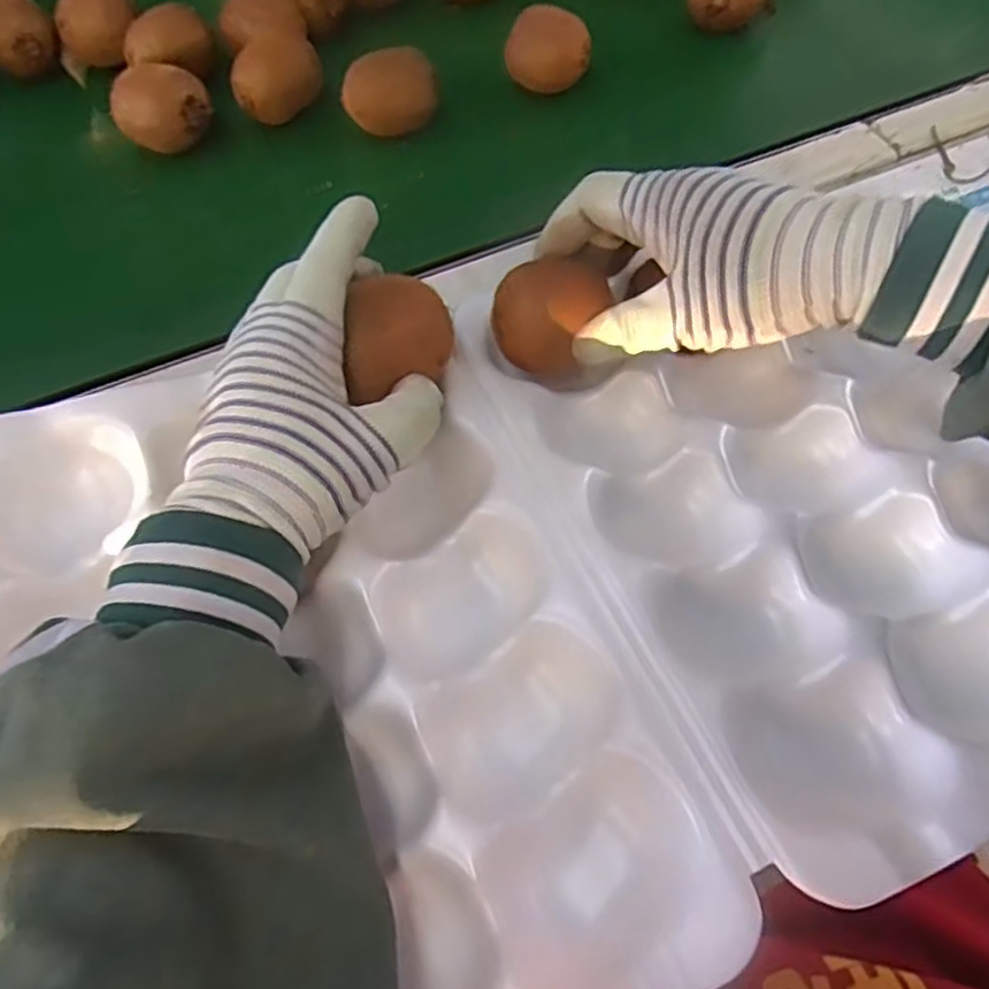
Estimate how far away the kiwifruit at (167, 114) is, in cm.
49.4
